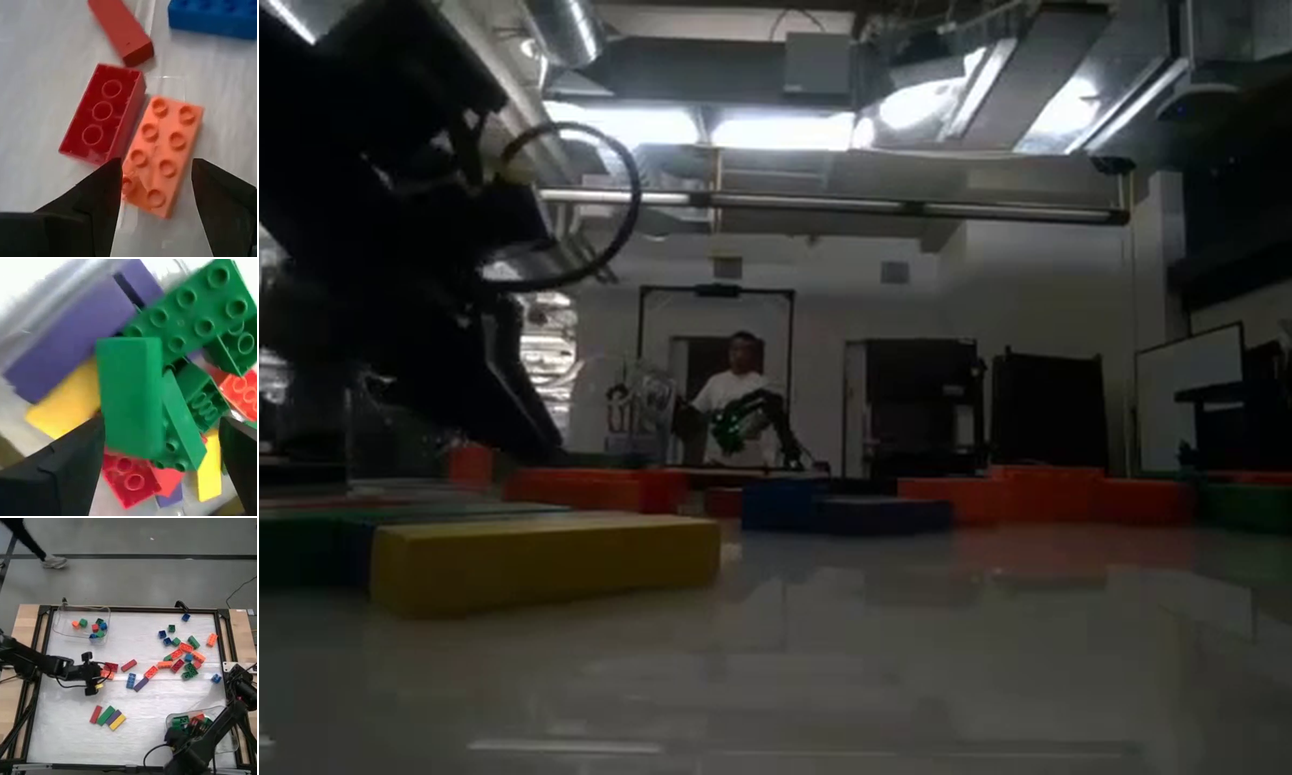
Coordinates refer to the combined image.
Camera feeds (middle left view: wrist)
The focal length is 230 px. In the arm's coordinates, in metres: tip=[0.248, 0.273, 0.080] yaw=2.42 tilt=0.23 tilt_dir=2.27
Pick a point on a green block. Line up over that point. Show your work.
Green block: at (128, 393)
Spot straight below the gripper: (158, 412)
Offset right in the picture ≈ -0.014 m
Offset up in the picture ≈ 0.009 m
Picture right, in the arm's axes = (cos(yaw), sin(yaw)) = (cos(2.42), sin(2.42)) = (-0.751, 0.661)
Picture up, in the arm's axes = (-sin(yaw), cos(yaw)) = (-0.661, -0.751)
Move = offset right × picture right + offset up × picture up = -0.014 × (-0.751, 0.661) + 0.009 × (-0.661, -0.751) = (0.005, -0.016) m
New position = tip + move = (0.248, 0.273) + (0.005, -0.016) = (0.253, 0.257) m
Length of the move = √(0.005² + (-0.016)²) = 0.017 m
Lined up before the move (within 0.02 m)? 0.017 < 0.02, so yes
